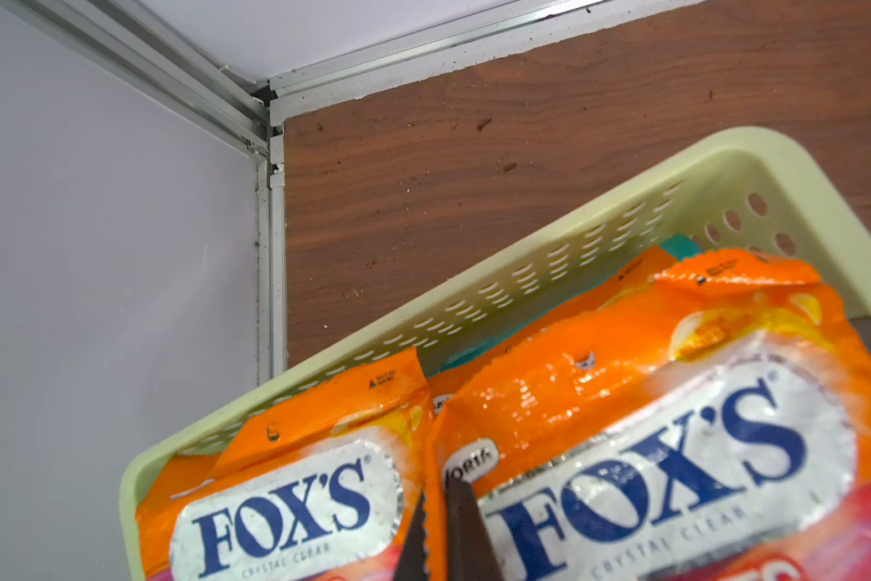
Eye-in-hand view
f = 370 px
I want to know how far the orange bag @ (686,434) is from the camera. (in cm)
About 8.3 centimeters.

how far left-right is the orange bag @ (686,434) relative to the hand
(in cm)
5.5 centimeters right.

